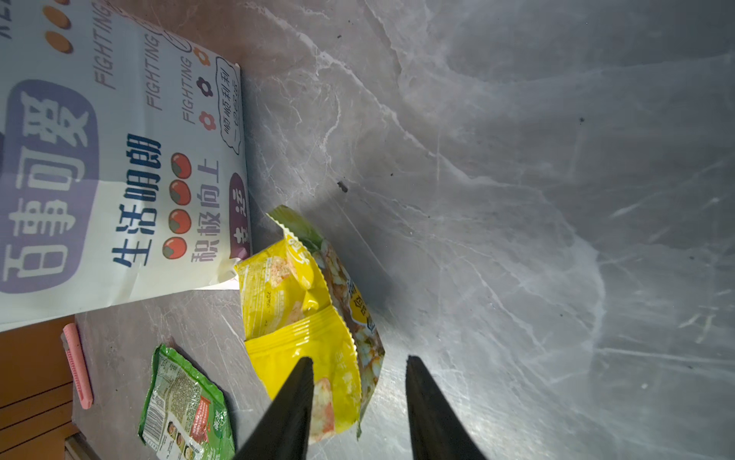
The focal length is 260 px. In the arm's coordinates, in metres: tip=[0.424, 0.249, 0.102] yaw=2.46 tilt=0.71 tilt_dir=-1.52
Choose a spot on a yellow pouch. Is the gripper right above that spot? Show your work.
Yellow pouch: pixel (350, 350)
Spot straight below the gripper: (420, 309)
Offset right in the image ≈ -0.018 m
Offset up in the image ≈ -0.006 m
Image right, in the arm's axes = (cos(yaw), sin(yaw)) = (cos(2.46), sin(2.46)) = (-0.777, 0.630)
Image up, in the arm's axes = (-sin(yaw), cos(yaw)) = (-0.630, -0.777)
Move = offset right · image right + offset up · image up = -0.018 · (-0.777, 0.630) + (-0.006) · (-0.630, -0.777) = (0.018, -0.007) m
Target = tip + move = (0.424, 0.249) + (0.018, -0.007) = (0.442, 0.242) m
Distance to move = √(0.018² + (-0.007)²) = 0.019 m
Lined up (within 0.02 m)? 0.019 < 0.02, so yes
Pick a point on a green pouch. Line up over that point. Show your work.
Green pouch: pixel (185, 427)
Spot straight below the gripper: (420, 309)
Offset right in the image ≈ -0.257 m
Offset up in the image ≈ -0.147 m
Image right, in the arm's axes = (cos(yaw), sin(yaw)) = (cos(2.46), sin(2.46)) = (-0.777, 0.630)
Image up, in the arm's axes = (-sin(yaw), cos(yaw)) = (-0.630, -0.777)
Move = offset right · image right + offset up · image up = -0.257 · (-0.777, 0.630) + (-0.147) · (-0.630, -0.777) = (0.292, -0.048) m
Target = tip + move = (0.424, 0.249) + (0.292, -0.048) = (0.716, 0.201) m
Distance to move = √(0.292² + (-0.048)²) = 0.296 m
Lined up to begin with (within 0.02 m)? 0.296 ≥ 0.02, so no
